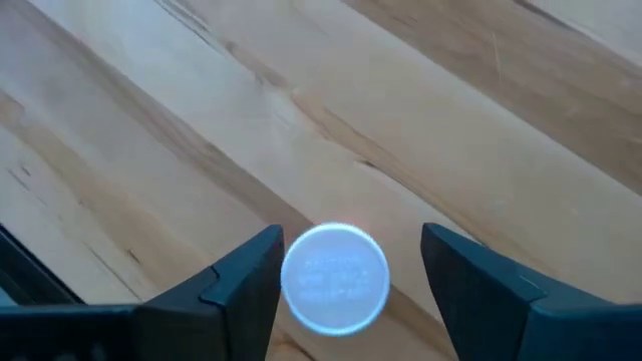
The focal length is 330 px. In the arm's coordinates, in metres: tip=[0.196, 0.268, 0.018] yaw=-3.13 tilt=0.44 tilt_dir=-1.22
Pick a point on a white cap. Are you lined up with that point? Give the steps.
White cap: at (335, 274)
Where the gripper would land: (358, 237)
Gap right in the picture: about -0.003 m
Gap up in the picture: about -0.006 m
Picture right, in the arm's axes = (cos(yaw), sin(yaw)) = (cos(-3.13), sin(-3.13)) = (-1.000, -0.012)
Picture up, in the arm's axes = (-sin(yaw), cos(yaw)) = (0.012, -1.000)
Move = gap right * picture right + gap up * picture up = -0.003 * (-1.000, -0.012) + (-0.006) * (0.012, -1.000) = (0.003, 0.006) m
Goal = tip + move = (0.196, 0.268) + (0.003, 0.006) = (0.199, 0.274) m
Distance to move = sqrt(0.003^2 + 0.006^2) = 0.007 m
Lined up (within 0.02 m)? 0.007 < 0.02, so yes
